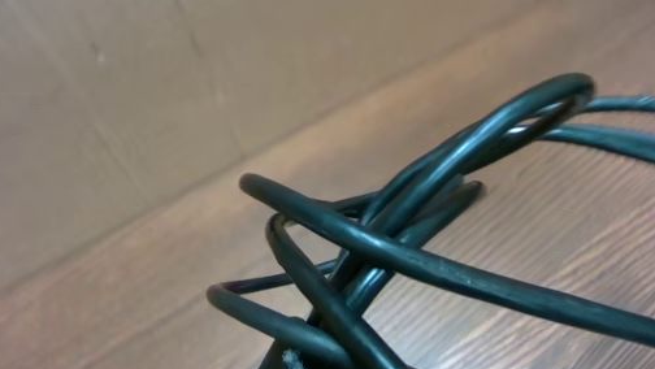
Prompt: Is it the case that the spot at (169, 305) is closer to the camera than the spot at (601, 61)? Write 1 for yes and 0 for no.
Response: 1

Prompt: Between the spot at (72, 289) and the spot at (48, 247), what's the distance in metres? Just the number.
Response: 0.066

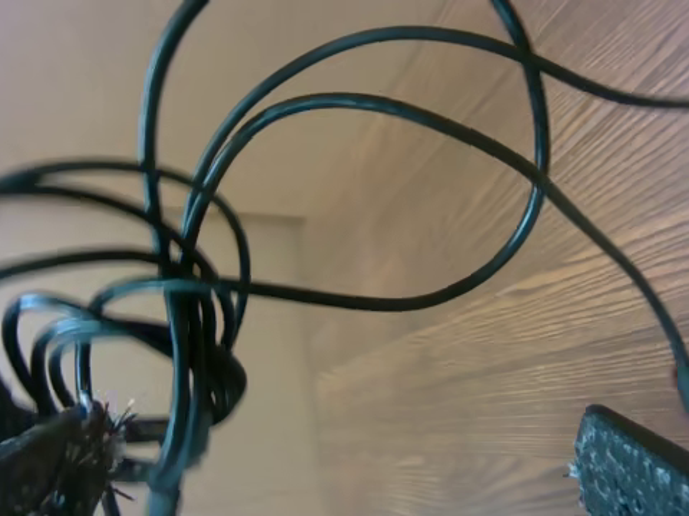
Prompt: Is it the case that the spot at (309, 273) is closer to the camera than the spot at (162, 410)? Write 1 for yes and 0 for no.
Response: 0

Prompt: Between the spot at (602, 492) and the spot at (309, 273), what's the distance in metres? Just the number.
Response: 1.029

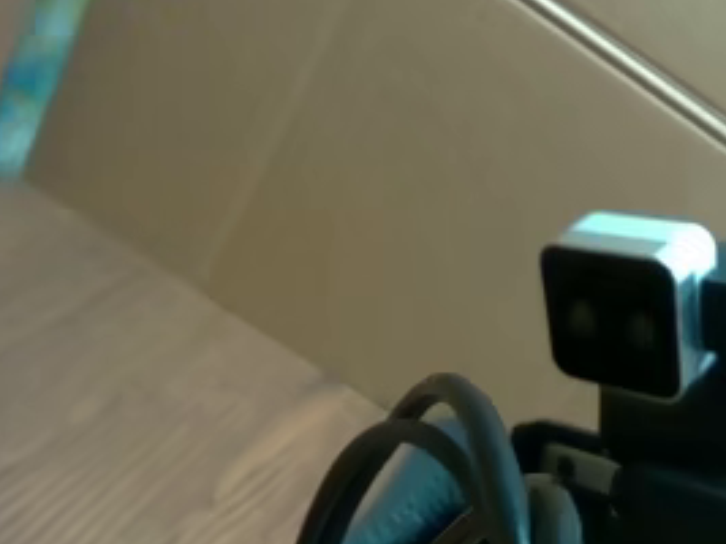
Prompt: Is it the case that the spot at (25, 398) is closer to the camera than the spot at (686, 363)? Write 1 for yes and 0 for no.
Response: 0

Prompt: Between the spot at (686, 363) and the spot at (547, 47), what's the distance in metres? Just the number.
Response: 0.624

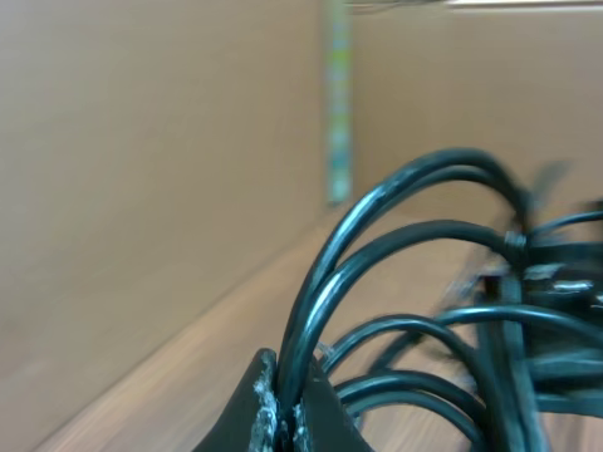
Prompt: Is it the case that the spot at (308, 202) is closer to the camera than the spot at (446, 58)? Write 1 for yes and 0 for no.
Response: 0

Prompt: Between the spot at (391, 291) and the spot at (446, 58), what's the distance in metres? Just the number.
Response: 0.433

